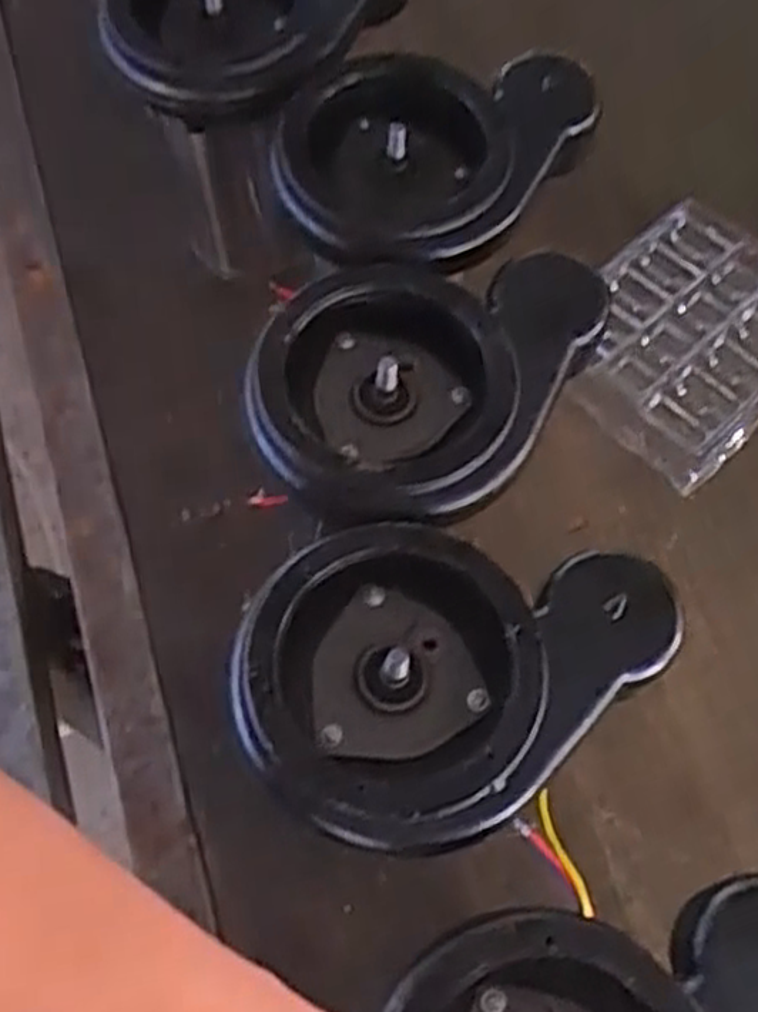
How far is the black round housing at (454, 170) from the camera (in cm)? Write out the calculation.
Endpoints: (275, 130), (593, 126)
Actual size ≈ 15.5 cm
Size in pixels = √((593 − 275)² + (130 − 126)²) = 318 px
Focal length ≈ 1030 px
Distance from the camera = focal length × actual size ÷ size in pixels = 1030 × 15.5 ÷ 318 = 50.2 cm
